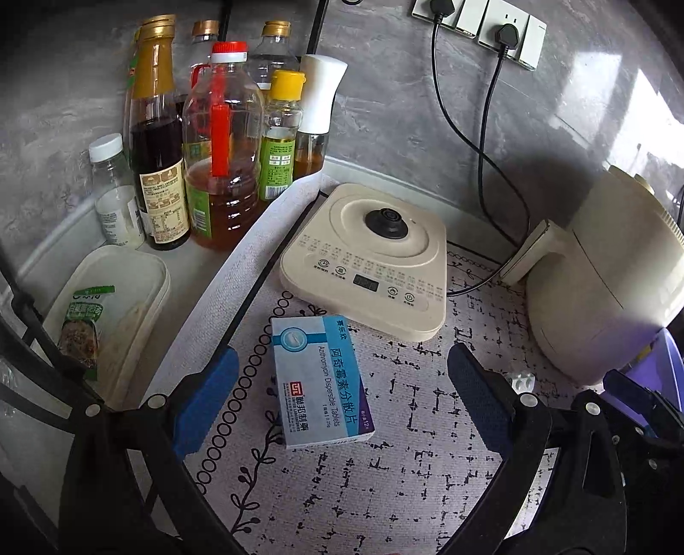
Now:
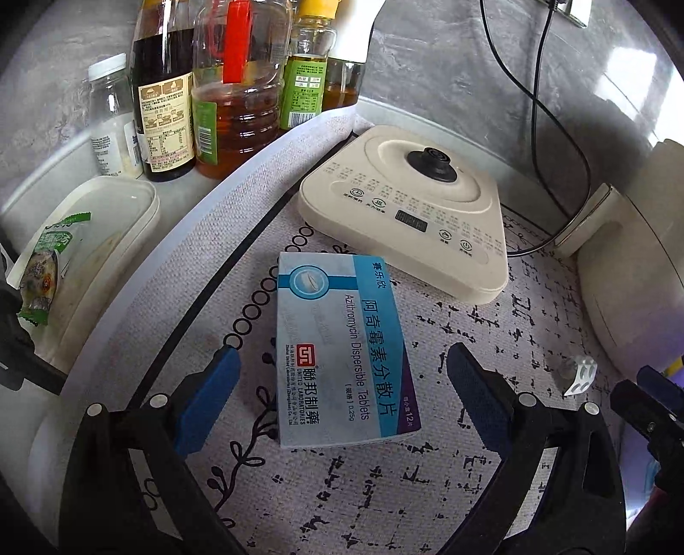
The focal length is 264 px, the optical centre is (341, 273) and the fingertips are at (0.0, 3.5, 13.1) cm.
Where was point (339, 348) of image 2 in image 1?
[317, 382]
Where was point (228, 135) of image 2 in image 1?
[219, 217]
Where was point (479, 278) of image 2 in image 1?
[420, 323]
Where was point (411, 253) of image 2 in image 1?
[365, 310]
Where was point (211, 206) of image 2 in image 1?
[216, 285]
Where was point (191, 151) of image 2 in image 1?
[187, 224]
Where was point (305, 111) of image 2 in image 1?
[278, 184]
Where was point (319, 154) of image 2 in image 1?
[293, 218]
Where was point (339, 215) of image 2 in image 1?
[310, 286]
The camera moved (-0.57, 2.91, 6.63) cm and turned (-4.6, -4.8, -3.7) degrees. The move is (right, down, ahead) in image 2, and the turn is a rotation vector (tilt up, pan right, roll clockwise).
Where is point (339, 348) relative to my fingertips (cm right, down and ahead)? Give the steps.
In image 1: (317, 382)
Lens distortion: small
Without the rotation = (317, 382) rotated by (4.6, 4.8, 3.7) degrees = (333, 356)
Parallax in y = 356 − 348 = 8 px, too small to triangulate
Depth ≈ 11.9 cm
Right of the camera = (x − centre x) × depth ÷ focal length = (339 − 341) × 11.9 ÷ 264 = -0.1 cm
Down from the camera = (y − centre y) × depth ÷ focal length = (348 − 273) × 11.9 ÷ 264 = 3.4 cm
From the fingertips = (right, down, depth) − fingertips = (-0.1, 3.4, 11.9) − (0.0, 3.5, 13.1) = (-0.1, -0.1, -1.2) cm
Is that point where the fingertips would close? yes
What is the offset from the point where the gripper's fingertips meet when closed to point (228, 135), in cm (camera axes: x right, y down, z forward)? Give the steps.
In image 1: (219, 217)
Lens distortion: too large to triangulate
Depth ≈ 18.1 cm
Right of the camera ≈ -9.3 cm
Down from the camera ≈ -11.3 cm
From the fingertips = (right, down, depth) − fingertips = (-9.3, -11.3, 18.1) − (0.0, 3.5, 13.1) = (-9.3, -14.8, 5.0) cm
Is that point where the fingertips would close? no
